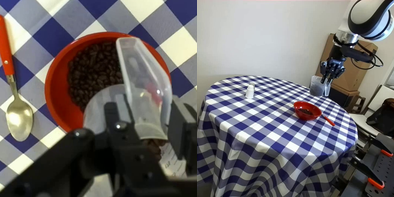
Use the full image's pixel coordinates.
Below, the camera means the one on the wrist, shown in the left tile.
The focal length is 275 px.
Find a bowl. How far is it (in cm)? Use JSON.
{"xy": [60, 98], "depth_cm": 40.0}
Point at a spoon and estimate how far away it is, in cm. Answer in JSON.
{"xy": [10, 79], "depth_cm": 41.2}
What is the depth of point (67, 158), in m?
0.105
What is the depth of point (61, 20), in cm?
38.1
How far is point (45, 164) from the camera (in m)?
0.102
